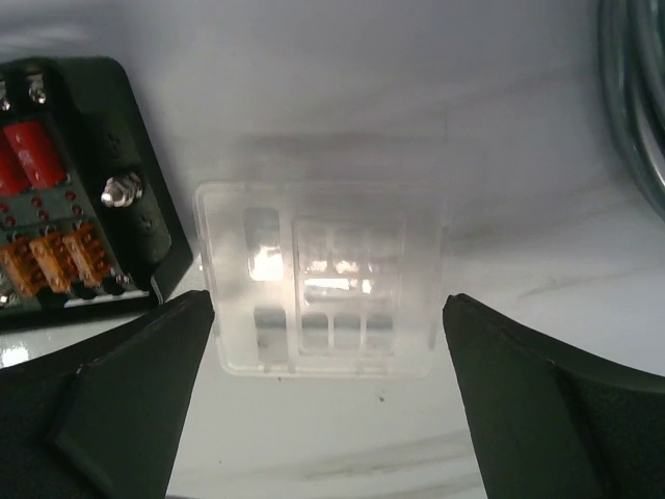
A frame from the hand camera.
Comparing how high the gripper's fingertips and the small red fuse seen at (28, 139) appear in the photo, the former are lower.
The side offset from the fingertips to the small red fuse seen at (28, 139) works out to 3.4 inches left.
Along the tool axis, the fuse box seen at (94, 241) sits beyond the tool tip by 0.5 inches.
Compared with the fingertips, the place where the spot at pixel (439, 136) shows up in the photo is higher.
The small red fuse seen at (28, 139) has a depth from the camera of 4.7 inches.
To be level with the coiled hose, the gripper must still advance 1.8 inches.
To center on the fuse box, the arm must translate left.
